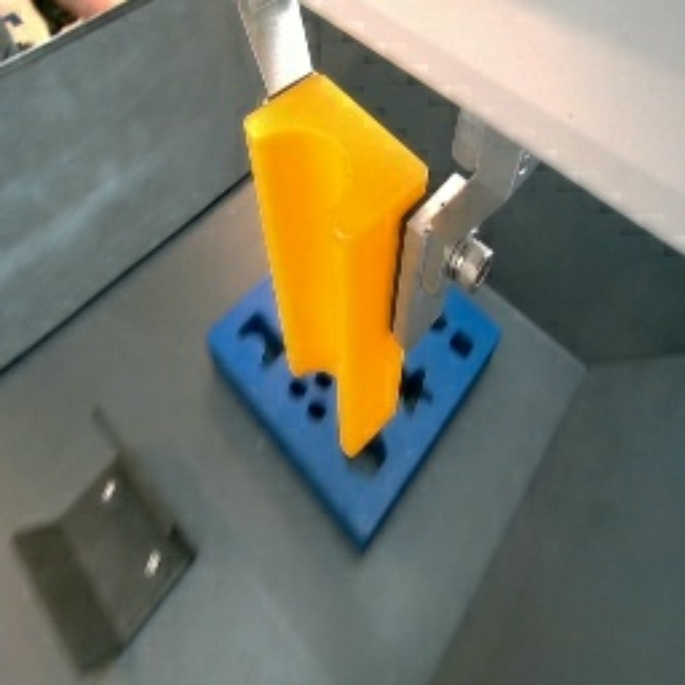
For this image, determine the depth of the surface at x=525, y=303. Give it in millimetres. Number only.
515
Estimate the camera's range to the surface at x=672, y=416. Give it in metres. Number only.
0.379
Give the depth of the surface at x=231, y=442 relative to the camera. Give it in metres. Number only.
0.446
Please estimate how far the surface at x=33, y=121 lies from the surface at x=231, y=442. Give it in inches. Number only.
14.6
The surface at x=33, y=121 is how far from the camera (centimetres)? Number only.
48.7
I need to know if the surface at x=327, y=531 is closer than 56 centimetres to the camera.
yes
